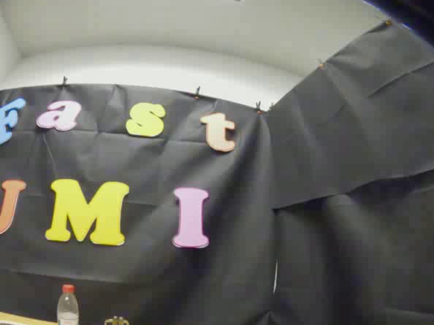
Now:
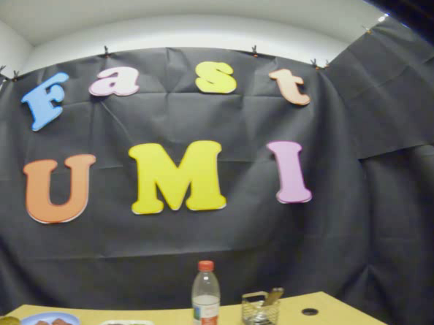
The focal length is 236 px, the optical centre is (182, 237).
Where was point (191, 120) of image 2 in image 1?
[110, 161]
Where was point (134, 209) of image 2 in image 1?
[47, 235]
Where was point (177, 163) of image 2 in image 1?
[88, 200]
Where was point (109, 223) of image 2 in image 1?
[26, 243]
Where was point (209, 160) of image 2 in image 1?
[116, 200]
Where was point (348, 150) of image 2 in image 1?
[265, 198]
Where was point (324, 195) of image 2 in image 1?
[228, 242]
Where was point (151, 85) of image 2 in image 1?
[87, 123]
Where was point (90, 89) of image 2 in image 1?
[38, 120]
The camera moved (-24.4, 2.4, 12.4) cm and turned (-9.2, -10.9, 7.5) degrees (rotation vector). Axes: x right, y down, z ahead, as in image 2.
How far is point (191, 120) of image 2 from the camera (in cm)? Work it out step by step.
Same point in image 1: (110, 161)
Lens distortion: too large to triangulate
Estimated depth ≈ 87.1 cm
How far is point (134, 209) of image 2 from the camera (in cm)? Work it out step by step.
Same point in image 1: (47, 235)
Lens distortion: too large to triangulate
Estimated depth ≈ 87.0 cm
